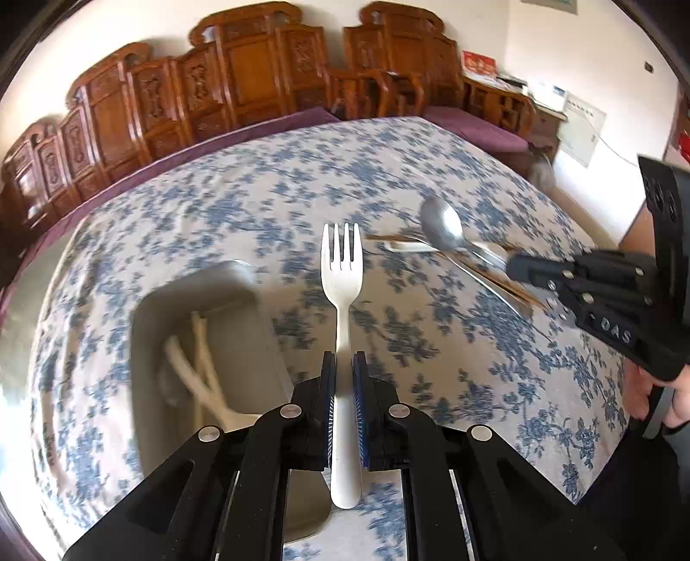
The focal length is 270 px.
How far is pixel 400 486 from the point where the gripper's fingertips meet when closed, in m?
0.110

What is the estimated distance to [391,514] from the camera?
0.135 m

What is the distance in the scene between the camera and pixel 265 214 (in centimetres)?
32.9

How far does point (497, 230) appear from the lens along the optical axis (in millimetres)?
309

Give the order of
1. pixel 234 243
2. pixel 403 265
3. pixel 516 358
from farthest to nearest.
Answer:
pixel 234 243 > pixel 403 265 > pixel 516 358

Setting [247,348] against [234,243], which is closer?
[247,348]

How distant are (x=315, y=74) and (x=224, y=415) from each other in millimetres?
1326

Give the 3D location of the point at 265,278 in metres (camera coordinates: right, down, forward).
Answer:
(-0.082, -0.016, 0.265)

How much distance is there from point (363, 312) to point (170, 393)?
0.192 meters

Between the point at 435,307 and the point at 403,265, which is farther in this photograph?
the point at 403,265

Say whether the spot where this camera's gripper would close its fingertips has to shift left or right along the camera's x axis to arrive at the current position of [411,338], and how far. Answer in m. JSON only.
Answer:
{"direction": "right", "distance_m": 0.057}

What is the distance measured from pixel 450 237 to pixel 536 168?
1674 millimetres

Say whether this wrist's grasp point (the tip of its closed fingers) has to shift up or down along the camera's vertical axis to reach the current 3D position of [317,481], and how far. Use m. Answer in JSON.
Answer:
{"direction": "down", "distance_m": 0.098}

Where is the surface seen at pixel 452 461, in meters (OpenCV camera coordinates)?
(0.033, 0.051, 0.065)

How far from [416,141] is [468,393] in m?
0.510

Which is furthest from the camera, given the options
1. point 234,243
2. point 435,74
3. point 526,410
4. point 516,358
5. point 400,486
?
point 435,74

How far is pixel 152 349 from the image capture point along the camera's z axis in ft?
0.624

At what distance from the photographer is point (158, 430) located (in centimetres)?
14.4

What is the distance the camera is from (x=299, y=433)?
0.242 feet

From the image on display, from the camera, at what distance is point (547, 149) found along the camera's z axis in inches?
44.25

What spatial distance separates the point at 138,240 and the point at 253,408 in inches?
13.32

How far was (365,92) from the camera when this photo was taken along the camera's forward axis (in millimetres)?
716

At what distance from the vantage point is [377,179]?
38.0cm

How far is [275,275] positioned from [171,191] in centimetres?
34.9

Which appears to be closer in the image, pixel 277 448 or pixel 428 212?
pixel 277 448

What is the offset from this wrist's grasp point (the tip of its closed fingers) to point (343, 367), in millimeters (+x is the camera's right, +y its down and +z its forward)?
(-1, 0, -9)

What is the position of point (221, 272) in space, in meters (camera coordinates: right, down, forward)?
(-0.106, -0.018, 0.210)
